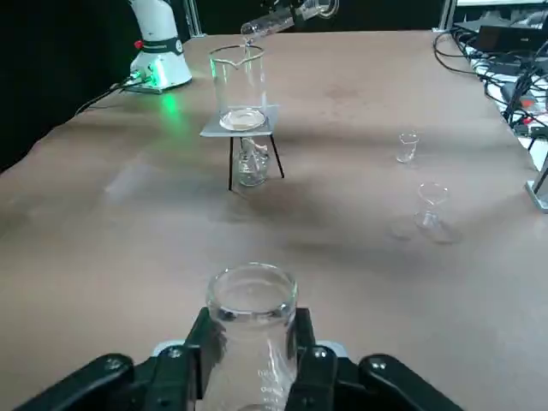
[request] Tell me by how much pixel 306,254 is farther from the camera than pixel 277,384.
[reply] 14.9 in
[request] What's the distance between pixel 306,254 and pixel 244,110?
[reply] 10.8 in
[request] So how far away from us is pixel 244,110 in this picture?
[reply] 23.0 in
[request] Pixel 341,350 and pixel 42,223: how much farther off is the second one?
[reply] 17.8 in
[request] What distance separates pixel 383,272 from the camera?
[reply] 19.1 in
